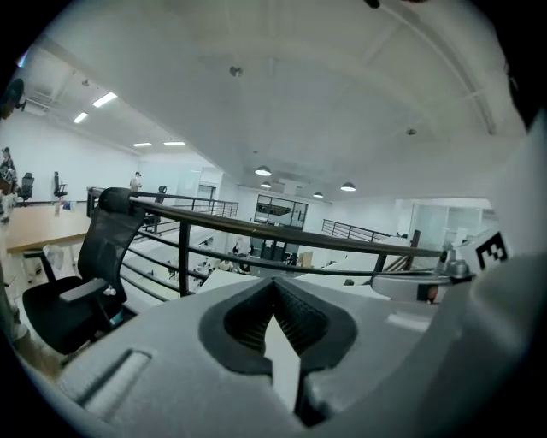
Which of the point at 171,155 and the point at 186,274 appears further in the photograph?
the point at 171,155

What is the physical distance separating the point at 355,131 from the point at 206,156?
13.289 ft

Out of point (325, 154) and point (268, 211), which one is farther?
point (268, 211)

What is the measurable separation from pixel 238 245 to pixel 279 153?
557.7 centimetres

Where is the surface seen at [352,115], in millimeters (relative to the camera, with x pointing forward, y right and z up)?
(2247, 1818, 2364)

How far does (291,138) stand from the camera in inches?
142.18

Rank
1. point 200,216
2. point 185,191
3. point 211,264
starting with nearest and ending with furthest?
1. point 200,216
2. point 185,191
3. point 211,264

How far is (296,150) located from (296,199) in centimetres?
384.9

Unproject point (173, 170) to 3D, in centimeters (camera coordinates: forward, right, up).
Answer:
(449.1, -429.6, 201.1)

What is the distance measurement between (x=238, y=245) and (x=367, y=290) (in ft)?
24.581

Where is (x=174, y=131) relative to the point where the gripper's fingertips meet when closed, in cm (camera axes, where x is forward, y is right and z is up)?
(161.9, -180.5, 162.3)

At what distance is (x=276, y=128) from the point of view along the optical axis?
3303 mm

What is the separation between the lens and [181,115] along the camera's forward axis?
167.5cm

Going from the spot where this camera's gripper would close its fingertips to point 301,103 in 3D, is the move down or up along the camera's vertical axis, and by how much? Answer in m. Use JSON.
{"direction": "up", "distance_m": 2.618}

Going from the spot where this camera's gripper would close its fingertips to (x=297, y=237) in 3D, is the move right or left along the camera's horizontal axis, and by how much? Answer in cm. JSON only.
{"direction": "right", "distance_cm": 12.5}

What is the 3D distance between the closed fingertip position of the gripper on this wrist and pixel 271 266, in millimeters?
707

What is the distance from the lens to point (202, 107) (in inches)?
78.13

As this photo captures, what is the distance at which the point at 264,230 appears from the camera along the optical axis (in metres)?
0.720

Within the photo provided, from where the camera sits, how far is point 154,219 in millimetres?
1942

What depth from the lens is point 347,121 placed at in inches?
96.42

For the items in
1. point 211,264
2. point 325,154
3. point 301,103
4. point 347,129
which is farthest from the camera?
point 211,264

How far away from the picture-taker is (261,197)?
7822 mm

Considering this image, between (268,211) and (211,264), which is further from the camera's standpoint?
(268,211)

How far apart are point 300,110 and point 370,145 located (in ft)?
7.417

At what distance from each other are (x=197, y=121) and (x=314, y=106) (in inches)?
101.27

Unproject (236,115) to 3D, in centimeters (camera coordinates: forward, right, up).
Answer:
(287.6, -101.7, 275.5)

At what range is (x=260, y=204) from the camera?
7836 millimetres
